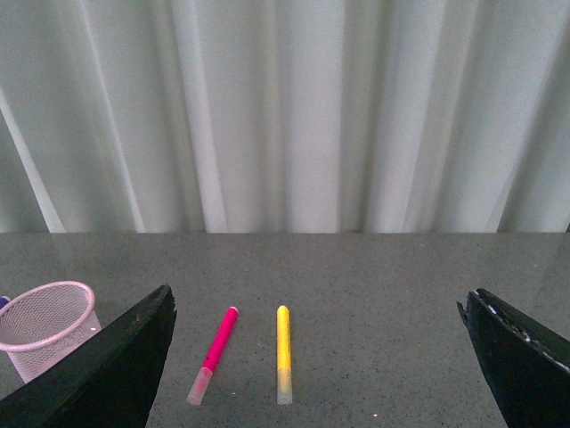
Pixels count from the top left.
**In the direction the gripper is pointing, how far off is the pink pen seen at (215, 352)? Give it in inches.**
Around 7.7 in forward.

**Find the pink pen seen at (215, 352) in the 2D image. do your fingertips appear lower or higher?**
The fingertips are higher in the 2D image.

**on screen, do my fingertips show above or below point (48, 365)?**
The fingertips appear above point (48, 365) in the photo.

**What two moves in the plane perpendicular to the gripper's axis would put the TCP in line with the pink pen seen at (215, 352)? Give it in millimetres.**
The gripper should go 89 mm to the left and 265 mm down.

